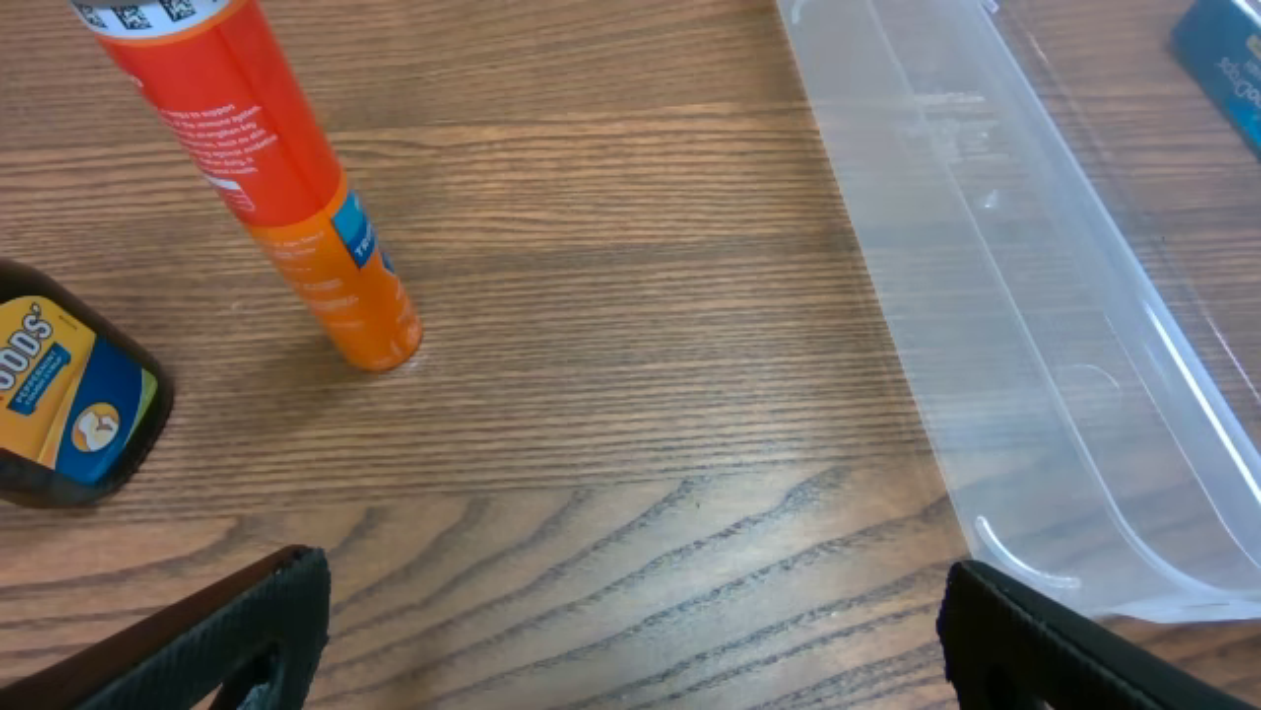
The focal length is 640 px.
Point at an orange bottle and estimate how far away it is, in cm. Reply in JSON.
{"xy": [274, 168], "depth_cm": 14.3}
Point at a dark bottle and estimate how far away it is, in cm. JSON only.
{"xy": [69, 395], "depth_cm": 16.9}
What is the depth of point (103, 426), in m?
0.181
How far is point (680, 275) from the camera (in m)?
0.233
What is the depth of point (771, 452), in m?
0.201
